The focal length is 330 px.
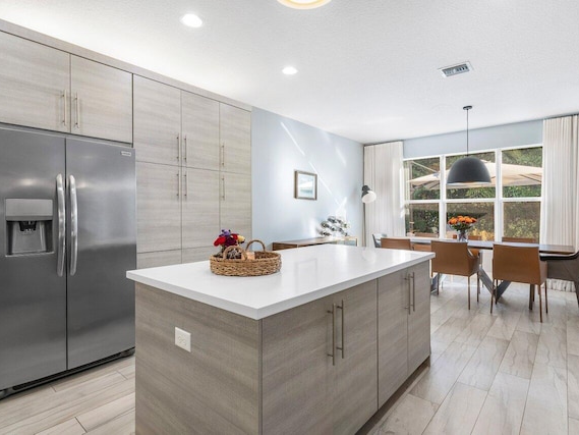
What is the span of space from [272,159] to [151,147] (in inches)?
82.0

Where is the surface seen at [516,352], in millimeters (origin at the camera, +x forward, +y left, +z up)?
(2771, -1869, -1116)

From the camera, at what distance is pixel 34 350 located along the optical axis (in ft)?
7.11

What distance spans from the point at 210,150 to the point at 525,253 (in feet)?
11.5

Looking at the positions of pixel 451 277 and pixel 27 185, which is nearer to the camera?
pixel 27 185

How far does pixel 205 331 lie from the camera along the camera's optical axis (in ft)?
4.27

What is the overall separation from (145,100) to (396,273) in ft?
8.10

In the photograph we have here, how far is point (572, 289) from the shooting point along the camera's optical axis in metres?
4.80

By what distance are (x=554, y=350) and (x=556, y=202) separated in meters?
3.00

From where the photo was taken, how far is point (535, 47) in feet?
9.37

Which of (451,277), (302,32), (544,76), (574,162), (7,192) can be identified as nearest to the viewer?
(7,192)

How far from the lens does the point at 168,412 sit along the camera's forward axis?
1466 mm

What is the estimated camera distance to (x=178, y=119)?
122 inches

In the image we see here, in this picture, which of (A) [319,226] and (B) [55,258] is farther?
(A) [319,226]

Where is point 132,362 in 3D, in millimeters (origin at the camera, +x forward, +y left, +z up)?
(2625, 1250, -1151)

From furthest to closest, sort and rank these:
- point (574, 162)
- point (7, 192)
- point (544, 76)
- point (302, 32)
1. point (574, 162)
2. point (544, 76)
3. point (302, 32)
4. point (7, 192)

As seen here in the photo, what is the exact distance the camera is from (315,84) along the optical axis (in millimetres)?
3660

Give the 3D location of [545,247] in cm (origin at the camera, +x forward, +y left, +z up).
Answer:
(405, -308, -35)

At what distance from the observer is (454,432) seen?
1.78 meters

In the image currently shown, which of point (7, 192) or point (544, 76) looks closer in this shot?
point (7, 192)

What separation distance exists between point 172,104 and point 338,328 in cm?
254

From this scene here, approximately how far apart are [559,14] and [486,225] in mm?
3987

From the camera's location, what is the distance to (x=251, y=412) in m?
1.15
